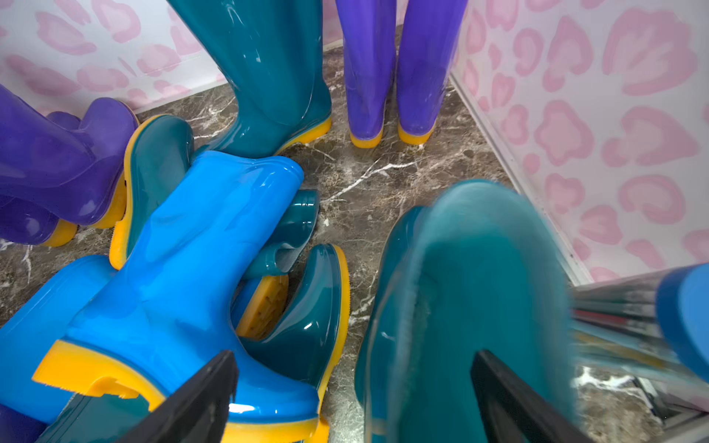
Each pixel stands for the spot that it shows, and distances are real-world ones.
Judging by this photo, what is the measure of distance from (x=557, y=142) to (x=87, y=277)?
68.6 centimetres

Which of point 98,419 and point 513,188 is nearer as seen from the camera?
point 98,419

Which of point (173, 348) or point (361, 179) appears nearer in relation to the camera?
point (173, 348)

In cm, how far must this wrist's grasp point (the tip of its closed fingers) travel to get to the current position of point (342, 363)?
26.1

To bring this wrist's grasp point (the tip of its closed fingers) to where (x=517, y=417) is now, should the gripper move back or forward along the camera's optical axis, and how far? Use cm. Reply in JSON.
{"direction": "back", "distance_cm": 2.4}

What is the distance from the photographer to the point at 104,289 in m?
0.238

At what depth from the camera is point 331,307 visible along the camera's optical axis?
0.864ft

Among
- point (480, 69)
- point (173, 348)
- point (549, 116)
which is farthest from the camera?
point (480, 69)

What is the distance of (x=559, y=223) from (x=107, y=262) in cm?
69.9

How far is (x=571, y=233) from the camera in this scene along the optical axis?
39.4 cm

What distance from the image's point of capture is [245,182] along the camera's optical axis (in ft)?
1.006

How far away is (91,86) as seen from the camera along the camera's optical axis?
0.468 m

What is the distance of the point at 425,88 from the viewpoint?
0.318 m

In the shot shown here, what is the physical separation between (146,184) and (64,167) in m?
0.114

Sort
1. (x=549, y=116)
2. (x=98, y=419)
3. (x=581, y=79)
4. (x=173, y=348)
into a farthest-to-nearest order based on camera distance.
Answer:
1. (x=549, y=116)
2. (x=581, y=79)
3. (x=98, y=419)
4. (x=173, y=348)

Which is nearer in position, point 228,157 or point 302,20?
point 302,20

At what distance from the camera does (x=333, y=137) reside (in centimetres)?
44.4

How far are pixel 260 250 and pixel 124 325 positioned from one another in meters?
0.126

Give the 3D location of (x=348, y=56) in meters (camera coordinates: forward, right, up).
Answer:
(0.277, -0.003, 0.173)

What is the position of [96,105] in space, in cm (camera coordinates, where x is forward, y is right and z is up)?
(44.6, -46.0, 19.6)

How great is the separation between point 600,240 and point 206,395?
1.609 feet

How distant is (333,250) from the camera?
290mm

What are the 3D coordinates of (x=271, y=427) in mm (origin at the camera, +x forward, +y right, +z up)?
(172, -56, -133)

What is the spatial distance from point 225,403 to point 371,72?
30.5 centimetres

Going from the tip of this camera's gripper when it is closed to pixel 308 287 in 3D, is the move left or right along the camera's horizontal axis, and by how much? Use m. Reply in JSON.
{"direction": "left", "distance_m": 0.048}

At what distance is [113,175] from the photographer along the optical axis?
0.410 meters

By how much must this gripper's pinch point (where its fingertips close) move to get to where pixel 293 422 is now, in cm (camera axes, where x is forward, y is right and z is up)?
(8.3, -4.3, -8.3)
